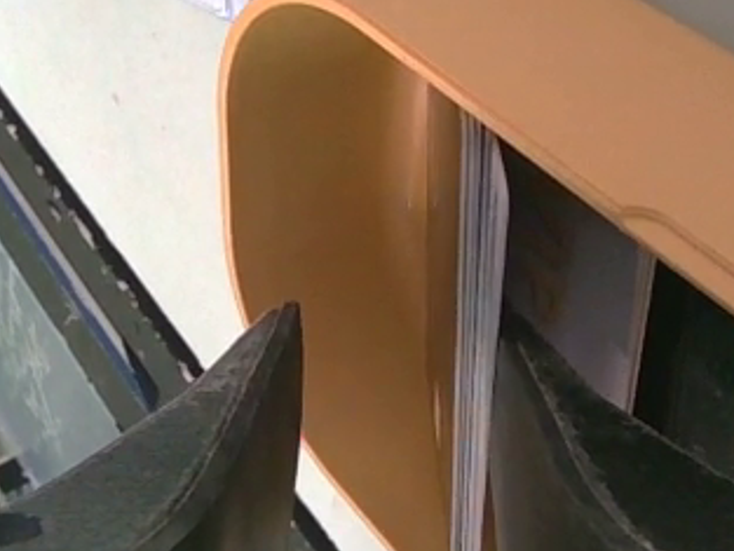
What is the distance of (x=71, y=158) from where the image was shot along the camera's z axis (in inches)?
16.48

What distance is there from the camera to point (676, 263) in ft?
0.330

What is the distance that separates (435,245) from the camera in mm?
184

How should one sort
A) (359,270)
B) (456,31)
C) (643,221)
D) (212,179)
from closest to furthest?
1. (643,221)
2. (456,31)
3. (359,270)
4. (212,179)

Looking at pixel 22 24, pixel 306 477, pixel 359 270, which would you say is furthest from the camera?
pixel 22 24

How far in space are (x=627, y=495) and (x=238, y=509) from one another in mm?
32

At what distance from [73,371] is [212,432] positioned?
0.487 m

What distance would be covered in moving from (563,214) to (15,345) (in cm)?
60.3

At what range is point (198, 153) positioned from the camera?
0.998ft

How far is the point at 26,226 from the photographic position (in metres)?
0.523

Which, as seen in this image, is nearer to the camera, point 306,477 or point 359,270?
point 359,270

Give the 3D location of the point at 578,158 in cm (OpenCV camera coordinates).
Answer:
(2.3, -1.3, 11.0)

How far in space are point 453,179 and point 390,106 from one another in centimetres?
2.1

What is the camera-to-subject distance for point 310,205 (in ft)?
0.608

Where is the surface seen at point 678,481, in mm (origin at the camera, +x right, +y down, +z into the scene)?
(27, 17, 86)

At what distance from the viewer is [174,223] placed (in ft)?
1.146

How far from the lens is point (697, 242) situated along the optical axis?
0.102m

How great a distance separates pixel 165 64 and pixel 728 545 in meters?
0.256

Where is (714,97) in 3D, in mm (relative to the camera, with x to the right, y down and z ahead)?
(43, -22, 122)

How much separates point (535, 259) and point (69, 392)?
1.579 ft

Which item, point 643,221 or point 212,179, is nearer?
point 643,221

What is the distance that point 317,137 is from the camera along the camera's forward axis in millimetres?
177

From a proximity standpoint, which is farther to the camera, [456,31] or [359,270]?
[359,270]
